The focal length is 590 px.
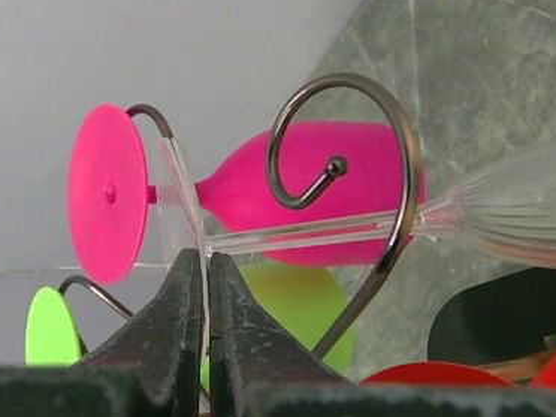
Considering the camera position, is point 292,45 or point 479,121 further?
point 292,45

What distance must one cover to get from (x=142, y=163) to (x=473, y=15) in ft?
1.229

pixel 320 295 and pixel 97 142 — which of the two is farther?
pixel 320 295

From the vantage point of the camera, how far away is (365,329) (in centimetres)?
56.1

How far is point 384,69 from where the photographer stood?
555mm

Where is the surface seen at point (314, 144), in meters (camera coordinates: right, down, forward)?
(0.018, -0.033, 0.301)

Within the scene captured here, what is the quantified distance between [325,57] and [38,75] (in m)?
0.289

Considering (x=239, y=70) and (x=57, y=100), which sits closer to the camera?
(x=57, y=100)

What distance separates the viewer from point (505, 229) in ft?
0.574

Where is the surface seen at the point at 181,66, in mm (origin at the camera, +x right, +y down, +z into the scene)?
(-90, -132, 534)

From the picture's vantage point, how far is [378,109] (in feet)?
1.825

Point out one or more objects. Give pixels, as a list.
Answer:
- dark wire wine glass rack (408, 159)

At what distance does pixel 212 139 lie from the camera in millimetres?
631

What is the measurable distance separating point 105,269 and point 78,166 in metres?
0.052

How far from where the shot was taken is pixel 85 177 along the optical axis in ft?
0.833

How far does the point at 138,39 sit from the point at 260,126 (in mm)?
199

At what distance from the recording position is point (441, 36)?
51.3 centimetres

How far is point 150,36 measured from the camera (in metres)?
0.491
